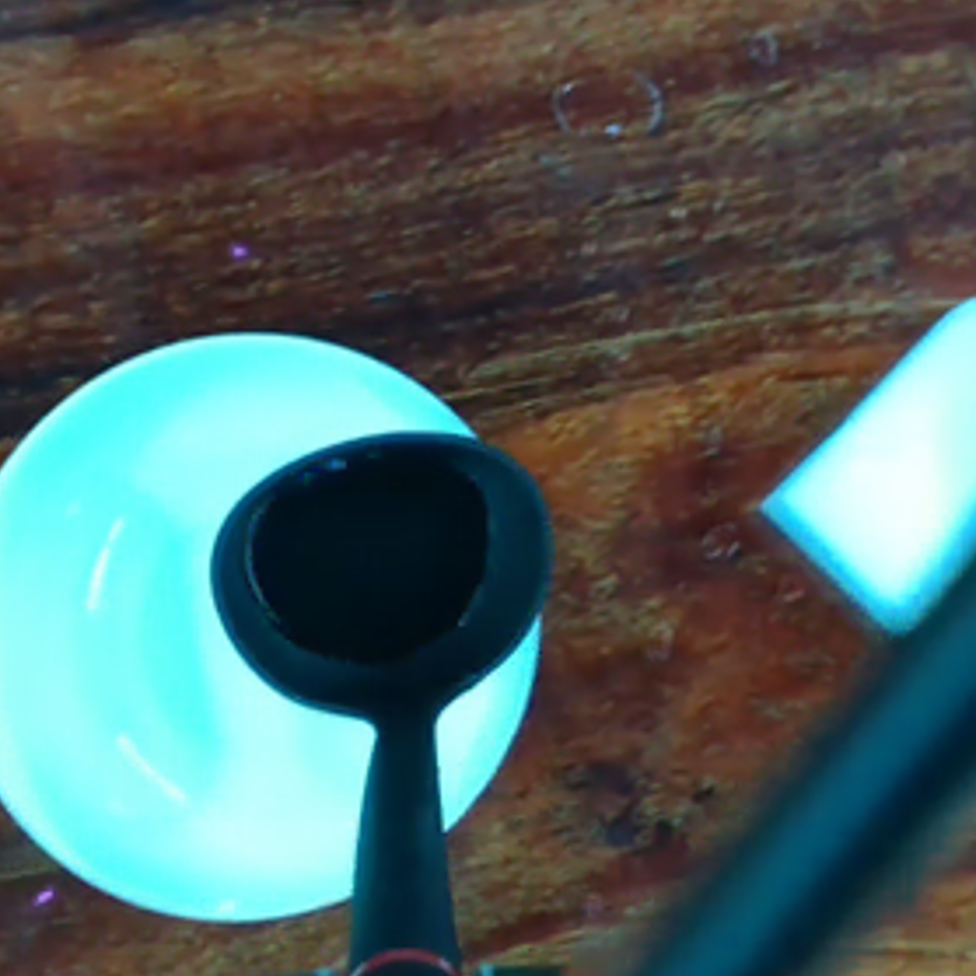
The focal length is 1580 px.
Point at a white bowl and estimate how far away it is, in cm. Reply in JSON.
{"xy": [173, 778], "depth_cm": 55.5}
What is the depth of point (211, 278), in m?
0.58
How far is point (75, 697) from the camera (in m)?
0.54
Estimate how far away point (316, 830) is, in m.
0.54
